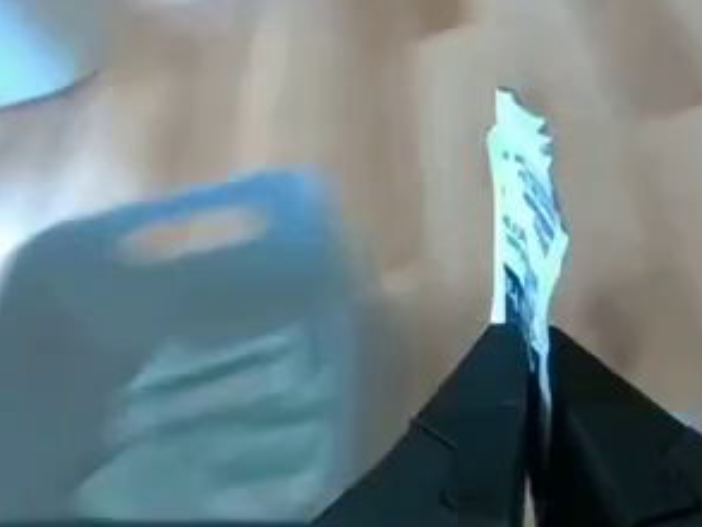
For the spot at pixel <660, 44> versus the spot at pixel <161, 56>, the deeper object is the spot at pixel <161, 56>.
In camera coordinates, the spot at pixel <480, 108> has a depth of 375 millimetres.
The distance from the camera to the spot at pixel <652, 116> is 328 millimetres.
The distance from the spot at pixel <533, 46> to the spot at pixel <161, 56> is 256 millimetres.
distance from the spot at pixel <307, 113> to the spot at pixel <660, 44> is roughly 188 millimetres
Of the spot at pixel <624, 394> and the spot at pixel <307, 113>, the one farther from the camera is the spot at pixel <307, 113>.
